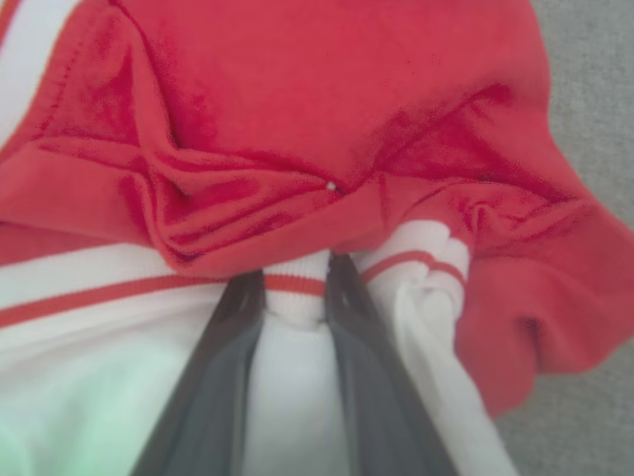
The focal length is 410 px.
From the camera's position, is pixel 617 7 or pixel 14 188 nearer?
pixel 14 188

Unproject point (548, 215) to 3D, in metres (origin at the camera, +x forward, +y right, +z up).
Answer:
(0.097, 0.056, 0.005)

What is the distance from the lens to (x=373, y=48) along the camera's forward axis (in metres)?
0.091

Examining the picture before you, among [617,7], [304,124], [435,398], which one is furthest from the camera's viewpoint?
[617,7]

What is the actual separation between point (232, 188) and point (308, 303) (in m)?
0.031

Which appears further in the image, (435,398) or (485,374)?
(485,374)

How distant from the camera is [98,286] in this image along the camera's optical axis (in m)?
0.091

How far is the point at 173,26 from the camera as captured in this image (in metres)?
0.094

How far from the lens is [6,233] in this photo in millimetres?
92

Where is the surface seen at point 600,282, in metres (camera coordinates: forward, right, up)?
(0.099, 0.070, -0.011)

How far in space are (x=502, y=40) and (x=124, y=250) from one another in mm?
101

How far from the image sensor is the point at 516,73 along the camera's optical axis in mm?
93

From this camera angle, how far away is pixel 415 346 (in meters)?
0.076

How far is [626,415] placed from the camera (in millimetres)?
104

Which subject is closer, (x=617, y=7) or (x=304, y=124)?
(x=304, y=124)

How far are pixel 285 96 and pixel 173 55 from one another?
3.0cm

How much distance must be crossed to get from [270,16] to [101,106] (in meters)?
0.047

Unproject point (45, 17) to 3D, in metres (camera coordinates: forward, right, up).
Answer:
(0.094, -0.067, 0.054)

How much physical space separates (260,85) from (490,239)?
6.5 centimetres

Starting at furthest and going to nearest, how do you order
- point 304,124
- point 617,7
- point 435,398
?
point 617,7
point 304,124
point 435,398

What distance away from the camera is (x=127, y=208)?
0.304 ft

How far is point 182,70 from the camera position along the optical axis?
0.309ft

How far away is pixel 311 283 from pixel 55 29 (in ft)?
0.288
